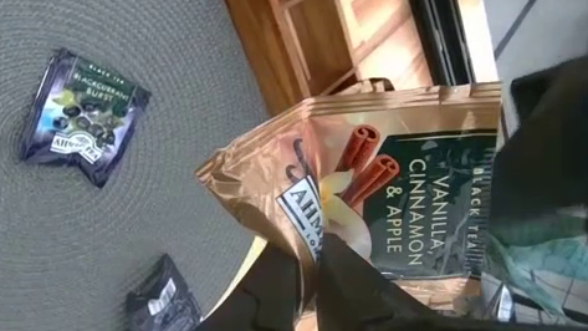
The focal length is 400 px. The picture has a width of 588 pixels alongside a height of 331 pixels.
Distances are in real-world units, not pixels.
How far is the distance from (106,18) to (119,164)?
0.099m

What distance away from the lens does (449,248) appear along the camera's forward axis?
112 mm

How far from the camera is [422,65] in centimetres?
55.1

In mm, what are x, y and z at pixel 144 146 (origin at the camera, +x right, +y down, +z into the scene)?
(-110, -14, 289)

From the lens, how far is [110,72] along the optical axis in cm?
26.2

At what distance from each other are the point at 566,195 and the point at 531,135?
2.2 cm

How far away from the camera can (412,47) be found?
53.0 cm

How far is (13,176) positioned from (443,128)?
24.4 centimetres

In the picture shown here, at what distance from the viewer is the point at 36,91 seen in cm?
23.5

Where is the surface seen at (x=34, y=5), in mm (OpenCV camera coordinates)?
(-156, -96, 232)

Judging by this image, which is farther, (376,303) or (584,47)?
(584,47)

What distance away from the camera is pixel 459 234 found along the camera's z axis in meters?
0.111

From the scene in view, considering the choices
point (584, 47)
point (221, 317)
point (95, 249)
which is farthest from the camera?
point (584, 47)

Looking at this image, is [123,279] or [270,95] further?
[270,95]

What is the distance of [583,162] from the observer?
0.136 m

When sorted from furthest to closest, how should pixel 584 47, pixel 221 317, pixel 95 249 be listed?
pixel 584 47 → pixel 95 249 → pixel 221 317

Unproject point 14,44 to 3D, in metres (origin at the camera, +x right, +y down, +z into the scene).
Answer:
(-0.165, -0.072, 0.226)

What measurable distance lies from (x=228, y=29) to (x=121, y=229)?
181 mm

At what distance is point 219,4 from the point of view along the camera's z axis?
1.062 feet

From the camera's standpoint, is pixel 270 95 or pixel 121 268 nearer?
pixel 121 268

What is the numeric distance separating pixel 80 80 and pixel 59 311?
0.156m

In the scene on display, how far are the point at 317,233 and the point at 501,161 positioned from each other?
0.075 metres

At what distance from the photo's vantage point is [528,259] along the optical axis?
395mm
